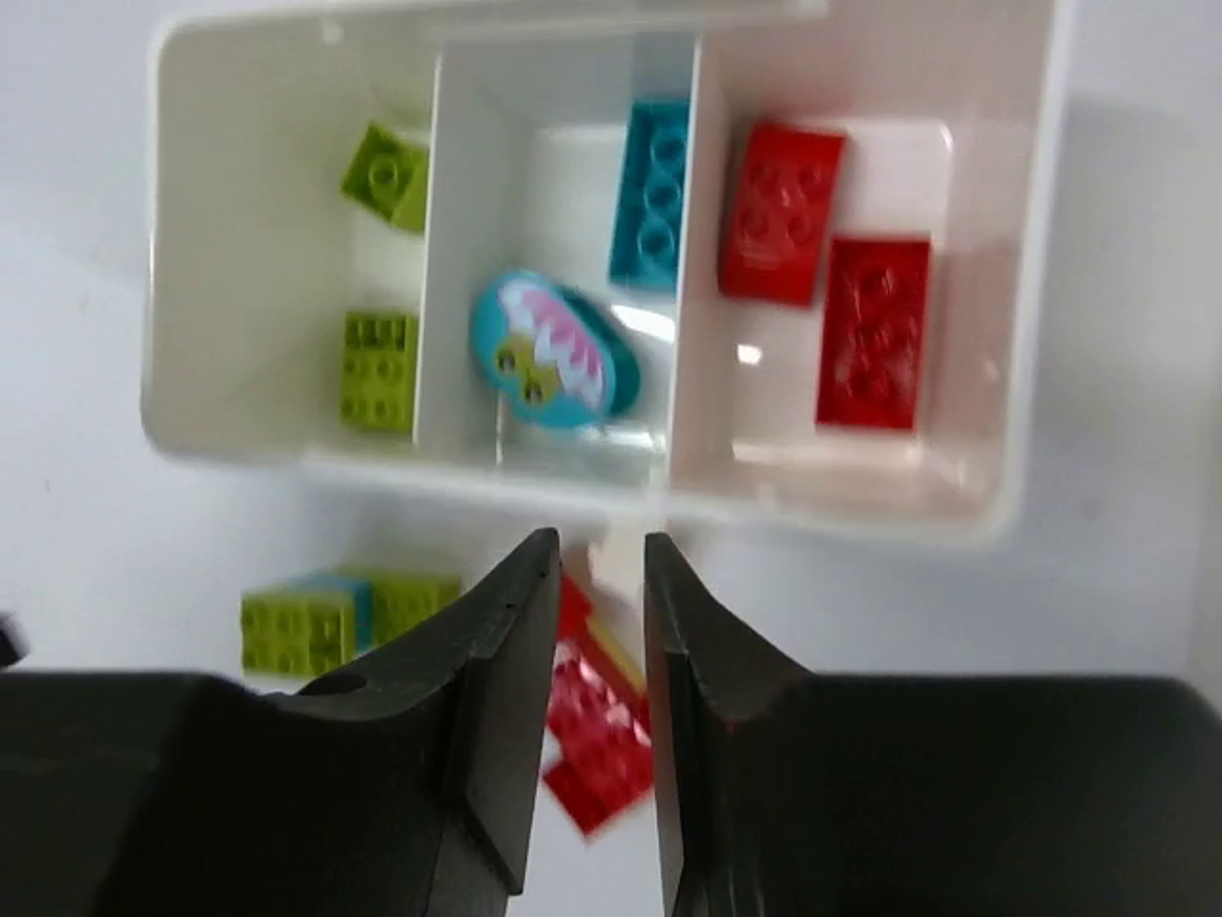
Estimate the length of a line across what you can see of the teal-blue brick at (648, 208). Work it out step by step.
Physical span ≈ 6.6 cm
Opposite edges: (640, 288), (660, 96)
Span in the image = √((660 - 640)² + (288 - 96)²) = 193 px
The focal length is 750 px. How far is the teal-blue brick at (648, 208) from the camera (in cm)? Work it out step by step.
Depth = focal length · physical span / span in the image = 750 · 6.6 / 193 = 25.6 cm
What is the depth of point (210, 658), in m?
0.365
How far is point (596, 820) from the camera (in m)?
0.278
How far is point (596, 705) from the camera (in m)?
0.273
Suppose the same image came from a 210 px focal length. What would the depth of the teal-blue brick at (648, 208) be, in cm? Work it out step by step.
Depth = focal length · physical span / span in the image = 210 · 6.6 / 193 = 7.2 cm
